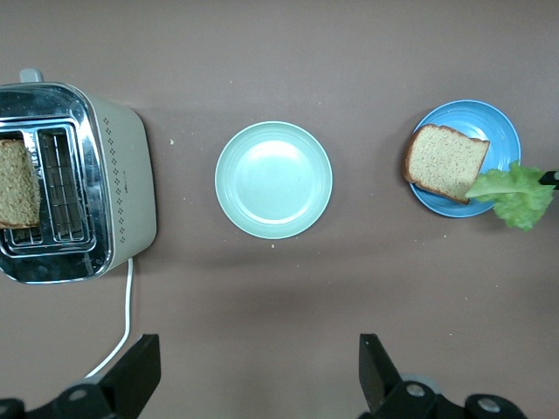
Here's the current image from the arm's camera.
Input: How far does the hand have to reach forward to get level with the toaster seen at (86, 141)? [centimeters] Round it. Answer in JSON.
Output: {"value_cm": 25}
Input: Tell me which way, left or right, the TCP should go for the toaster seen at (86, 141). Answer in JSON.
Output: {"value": "left"}
